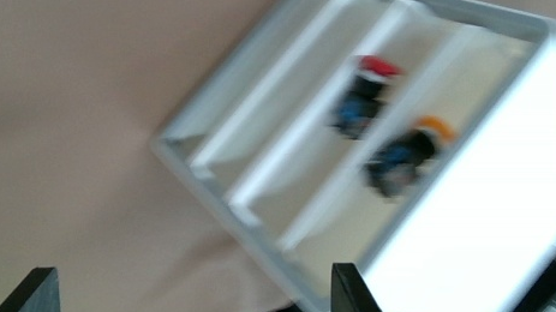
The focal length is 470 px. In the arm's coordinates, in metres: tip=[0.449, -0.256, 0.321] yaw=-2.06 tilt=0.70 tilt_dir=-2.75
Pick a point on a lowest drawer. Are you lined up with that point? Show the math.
Lowest drawer: at (259, 78)
Where the gripper would land if lowered straight down: (9, 22)
Gap right in the picture ≈ 0.205 m
Gap up in the picture ≈ -0.076 m
Picture right, in the arm's axes = (cos(yaw), sin(yaw)) = (cos(-2.06), sin(-2.06)) = (-0.470, -0.883)
Picture up, in the arm's axes = (-sin(yaw), cos(yaw)) = (0.883, -0.470)
Move = gap right · picture right + gap up · picture up = 0.205 · (-0.470, -0.883) + (-0.076) · (0.883, -0.470) = (-0.163, -0.145) m
Goal = tip + move = (0.449, -0.256) + (-0.163, -0.145) = (0.286, -0.401) m
Length of the move = √((-0.163)² + (-0.145)²) = 0.218 m
Lined up (within 0.02 m)? 0.218 ≥ 0.02, so no
